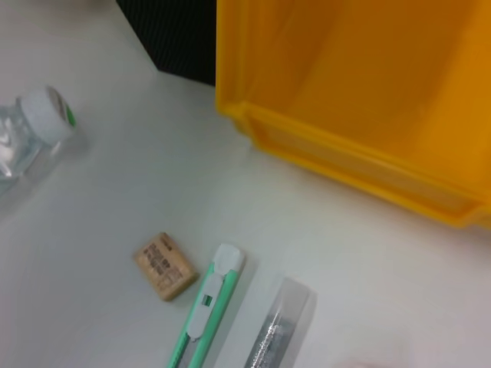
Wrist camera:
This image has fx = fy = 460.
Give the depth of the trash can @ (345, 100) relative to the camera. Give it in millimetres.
272 millimetres.

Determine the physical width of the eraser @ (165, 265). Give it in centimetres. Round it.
2 centimetres.

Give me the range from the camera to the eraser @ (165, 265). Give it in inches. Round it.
10 inches.

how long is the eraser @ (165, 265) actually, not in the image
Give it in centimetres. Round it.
3 centimetres.

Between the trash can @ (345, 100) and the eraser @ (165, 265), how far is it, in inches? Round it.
5 inches.

